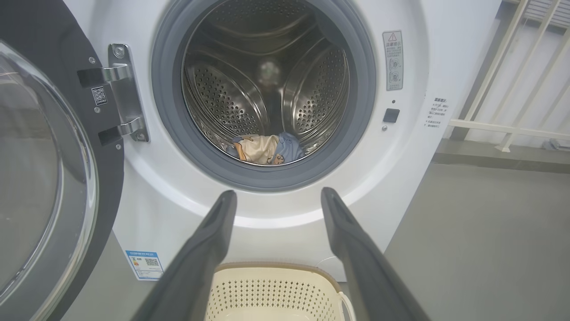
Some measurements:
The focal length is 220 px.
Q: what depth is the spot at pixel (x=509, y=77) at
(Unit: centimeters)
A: 125.4
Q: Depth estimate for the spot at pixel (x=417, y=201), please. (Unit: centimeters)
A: 95.0
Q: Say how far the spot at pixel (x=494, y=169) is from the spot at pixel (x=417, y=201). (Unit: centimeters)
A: 86.5
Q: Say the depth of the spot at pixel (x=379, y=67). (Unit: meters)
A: 0.317
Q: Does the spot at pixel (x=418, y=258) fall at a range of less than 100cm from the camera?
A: yep
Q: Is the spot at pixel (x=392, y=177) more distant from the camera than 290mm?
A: yep
